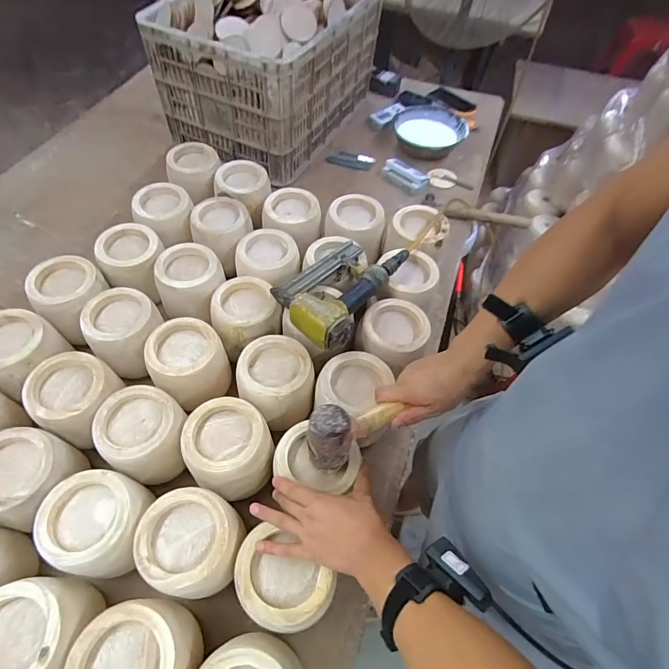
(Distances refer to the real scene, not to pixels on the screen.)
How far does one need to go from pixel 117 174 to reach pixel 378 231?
71.5 centimetres

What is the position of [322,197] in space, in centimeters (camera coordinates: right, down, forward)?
(-3.6, -35.6, 107.0)

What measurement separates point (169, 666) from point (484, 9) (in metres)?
1.925

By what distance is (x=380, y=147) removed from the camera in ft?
3.979

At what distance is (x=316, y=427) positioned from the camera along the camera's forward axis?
1.590 ft

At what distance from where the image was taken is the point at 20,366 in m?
0.596

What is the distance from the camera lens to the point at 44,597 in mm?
424

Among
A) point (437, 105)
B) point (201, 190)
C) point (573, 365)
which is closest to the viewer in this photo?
point (573, 365)

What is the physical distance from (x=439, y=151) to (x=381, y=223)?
16.98 inches

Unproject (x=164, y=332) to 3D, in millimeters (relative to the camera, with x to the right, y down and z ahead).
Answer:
(-292, -2, 658)

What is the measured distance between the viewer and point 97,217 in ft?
3.080

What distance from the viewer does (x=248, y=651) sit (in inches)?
16.35

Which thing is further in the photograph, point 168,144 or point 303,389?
point 168,144

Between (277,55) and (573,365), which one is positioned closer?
(573,365)

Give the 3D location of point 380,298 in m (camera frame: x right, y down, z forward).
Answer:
(0.081, -0.063, 0.724)

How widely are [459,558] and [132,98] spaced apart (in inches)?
56.48

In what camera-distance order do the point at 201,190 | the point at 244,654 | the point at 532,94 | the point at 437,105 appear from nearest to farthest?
1. the point at 244,654
2. the point at 201,190
3. the point at 437,105
4. the point at 532,94

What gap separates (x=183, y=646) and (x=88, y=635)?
4.21 inches

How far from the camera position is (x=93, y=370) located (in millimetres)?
605

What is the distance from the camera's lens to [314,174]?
1.077 metres

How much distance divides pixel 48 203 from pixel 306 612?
1.039 m

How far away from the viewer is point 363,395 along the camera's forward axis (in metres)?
0.646

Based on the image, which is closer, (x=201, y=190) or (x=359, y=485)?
(x=359, y=485)
